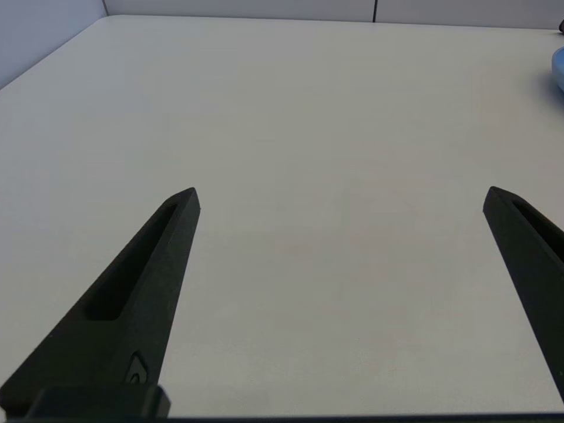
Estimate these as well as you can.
How far is the spot at pixel [43, 27] to the spot at pixel [41, 30], in centimeters? Leave out the unit. 0.4
So how far is the spot at pixel [392, 17] from the spot at pixel [448, 83], in centimeters? Leave out the unit. 21.6
Which is nearer to us in this shot, the spot at pixel [448, 83] or the spot at pixel [41, 30]? spot at pixel [448, 83]
What's the range from the camera to the spot at pixel [234, 29], in centimeters? Leave out the unit. 56.6
How much is the distance from the spot at pixel [324, 305] to the spot at pixel [366, 288], in centimeters? Leave out the unit. 2.7
is the spot at pixel [366, 288] further away than 9.1 cm from cam yes
Need depth of the spot at pixel [324, 305] from the camera. Answer in centimeters. Leave out the unit. 20.4
